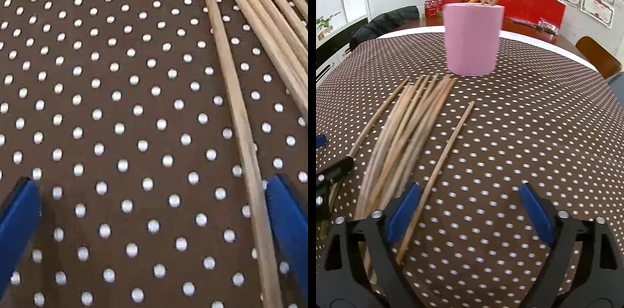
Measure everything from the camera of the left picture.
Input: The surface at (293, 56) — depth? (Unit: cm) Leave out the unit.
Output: 14.7
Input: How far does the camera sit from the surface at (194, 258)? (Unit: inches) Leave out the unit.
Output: 4.5
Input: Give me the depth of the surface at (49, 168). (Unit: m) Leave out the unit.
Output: 0.131
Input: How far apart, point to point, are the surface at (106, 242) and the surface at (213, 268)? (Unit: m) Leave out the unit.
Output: 0.038
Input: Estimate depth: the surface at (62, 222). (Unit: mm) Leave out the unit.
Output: 121
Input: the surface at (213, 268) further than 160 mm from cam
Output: no
